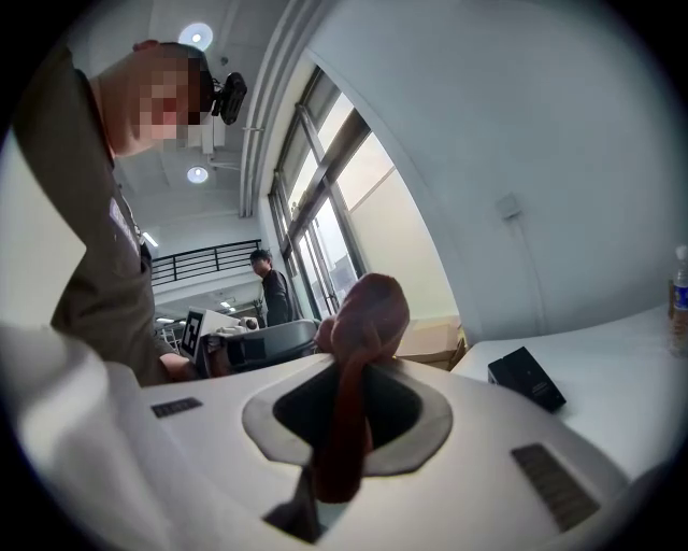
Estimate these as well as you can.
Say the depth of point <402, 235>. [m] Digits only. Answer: 1.22
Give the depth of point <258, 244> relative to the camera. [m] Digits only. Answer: 4.43
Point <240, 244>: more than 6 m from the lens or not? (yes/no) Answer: no
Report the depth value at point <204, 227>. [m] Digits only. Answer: 3.72
